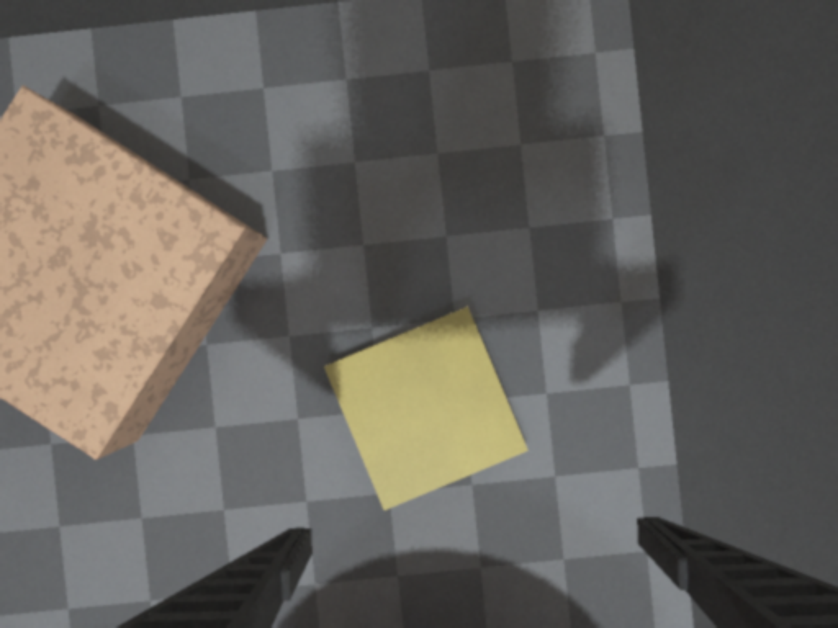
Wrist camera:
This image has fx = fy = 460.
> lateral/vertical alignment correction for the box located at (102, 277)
126 millimeters to the left, 70 millimeters up.
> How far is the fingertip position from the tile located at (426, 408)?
Around 65 millimeters.
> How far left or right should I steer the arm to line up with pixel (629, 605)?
69 millimeters to the right.
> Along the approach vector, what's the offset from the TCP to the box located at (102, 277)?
Around 40 millimeters.
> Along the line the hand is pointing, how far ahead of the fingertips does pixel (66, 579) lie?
Around 65 millimeters.
